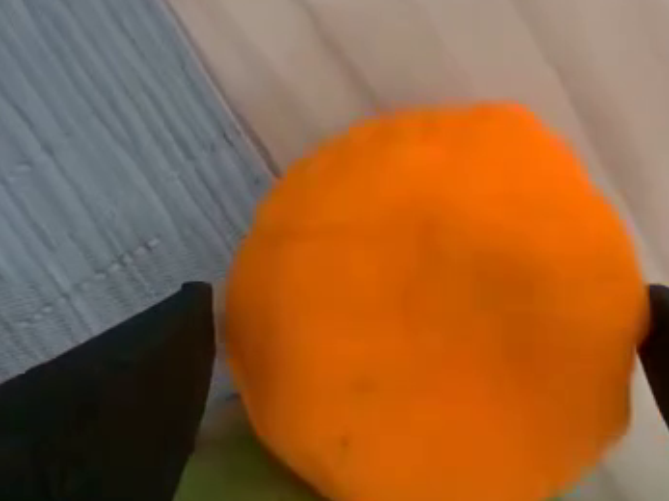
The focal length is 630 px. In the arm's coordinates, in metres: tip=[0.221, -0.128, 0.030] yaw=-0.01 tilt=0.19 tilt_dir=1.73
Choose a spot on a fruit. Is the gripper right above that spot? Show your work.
Fruit: pixel (438, 290)
Where the gripper would land: (436, 307)
Gap right in the picture ≈ 0.000 m
Gap up in the picture ≈ 0.009 m
Picture right, in the arm's axes = (cos(yaw), sin(yaw)) = (cos(-0.01), sin(-0.01)) = (1.000, -0.010)
Picture up, in the arm's axes = (-sin(yaw), cos(yaw)) = (0.010, 1.000)
Move = gap right × picture right + gap up × picture up = 0.000 × (1.000, -0.010) + 0.009 × (0.010, 1.000) = (0.000, 0.009) m
Target = tip + move = (0.221, -0.128) + (0.000, 0.009) = (0.221, -0.119) m
Distance to move = √(0.000² + 0.009²) = 0.009 m
Lined up (within 0.02 m)? 0.009 < 0.02, so yes
